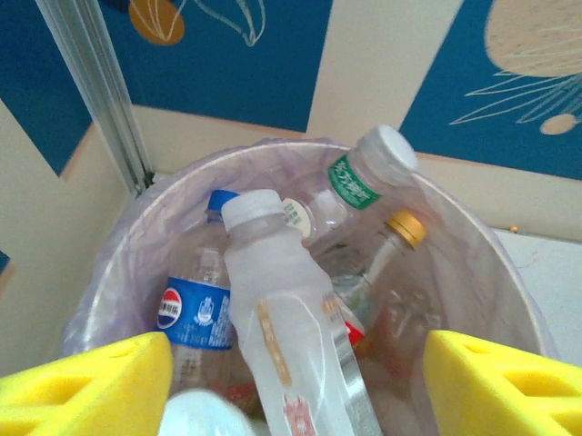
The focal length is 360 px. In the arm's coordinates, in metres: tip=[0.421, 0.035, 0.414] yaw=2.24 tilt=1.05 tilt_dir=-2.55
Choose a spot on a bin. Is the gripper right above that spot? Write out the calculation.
Bin: pixel (496, 250)
Spot straight below the gripper: (270, 402)
Gap right in the image ≈ 0.148 m
Gap up in the image ≈ 0.090 m
Image right, in the arm's axes = (cos(yaw), sin(yaw)) = (cos(2.24), sin(2.24)) = (-0.620, 0.784)
Image up, in the arm's axes = (-sin(yaw), cos(yaw)) = (-0.784, -0.620)
Move = gap right · image right + gap up · image up = 0.148 · (-0.620, 0.784) + 0.090 · (-0.784, -0.620) = (-0.162, 0.060) m
Target = tip + move = (0.421, 0.035) + (-0.162, 0.060) = (0.259, 0.095) m
Distance to move = √((-0.162)² + 0.060²) = 0.173 m
Lined up (within 0.02 m)? 0.173 ≥ 0.02, so no
